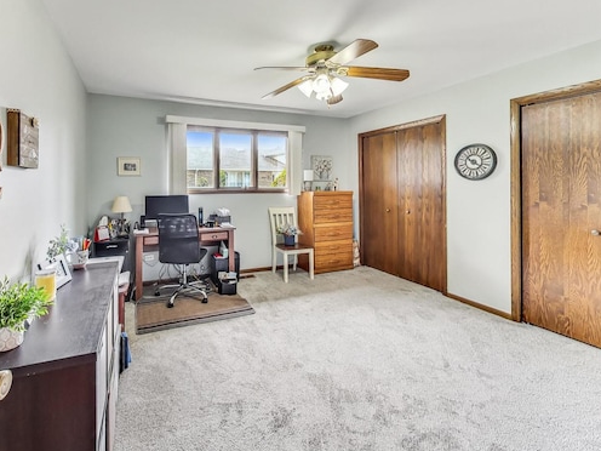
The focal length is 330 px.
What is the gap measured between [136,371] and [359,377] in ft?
5.16

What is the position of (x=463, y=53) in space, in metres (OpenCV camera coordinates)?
(1.42, -1.52, 3.00)

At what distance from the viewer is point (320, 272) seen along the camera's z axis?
4.92m

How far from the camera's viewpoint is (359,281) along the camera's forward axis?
460 cm

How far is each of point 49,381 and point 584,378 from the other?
3148 mm

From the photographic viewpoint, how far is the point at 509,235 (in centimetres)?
348

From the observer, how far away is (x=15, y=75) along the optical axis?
142cm

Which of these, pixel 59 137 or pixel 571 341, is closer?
pixel 59 137

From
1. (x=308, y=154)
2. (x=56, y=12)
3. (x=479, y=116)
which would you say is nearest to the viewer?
(x=56, y=12)

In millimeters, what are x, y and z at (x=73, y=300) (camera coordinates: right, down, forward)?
(-1124, 367, 1523)

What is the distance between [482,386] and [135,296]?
3.38 metres

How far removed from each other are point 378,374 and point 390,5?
2.48m

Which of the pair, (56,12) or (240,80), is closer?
(56,12)

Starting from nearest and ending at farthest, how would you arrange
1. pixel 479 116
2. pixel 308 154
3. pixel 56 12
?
pixel 56 12, pixel 479 116, pixel 308 154

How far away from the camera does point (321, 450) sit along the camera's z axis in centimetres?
173

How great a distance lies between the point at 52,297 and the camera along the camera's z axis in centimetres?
147

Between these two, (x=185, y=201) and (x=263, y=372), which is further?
(x=185, y=201)

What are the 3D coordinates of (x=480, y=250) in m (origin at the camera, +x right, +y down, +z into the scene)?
(1.90, 0.26, 3.76)

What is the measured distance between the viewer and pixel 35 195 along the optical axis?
5.78 feet

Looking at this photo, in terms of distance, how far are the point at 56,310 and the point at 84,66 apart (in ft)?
8.60

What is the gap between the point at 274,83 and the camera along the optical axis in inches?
140

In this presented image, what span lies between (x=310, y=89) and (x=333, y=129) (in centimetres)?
274

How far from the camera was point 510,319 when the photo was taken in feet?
11.4
